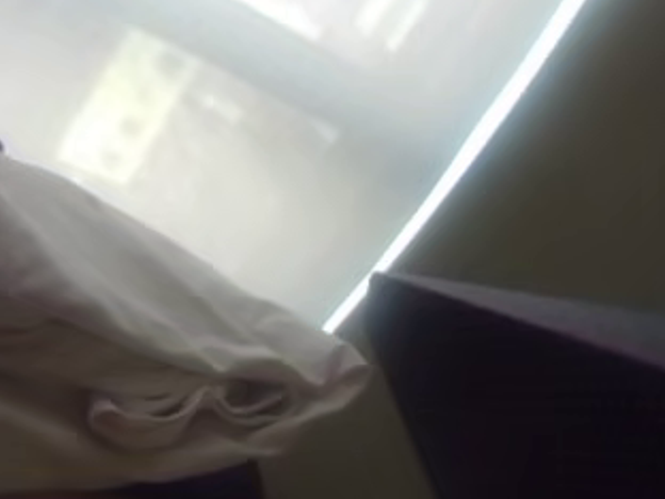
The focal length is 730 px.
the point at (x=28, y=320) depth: 13.0 in
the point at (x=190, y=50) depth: 24.7 in
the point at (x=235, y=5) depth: 24.2 in
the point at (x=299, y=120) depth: 28.1 in
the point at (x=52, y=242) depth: 14.2 in
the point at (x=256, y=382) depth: 17.1 in
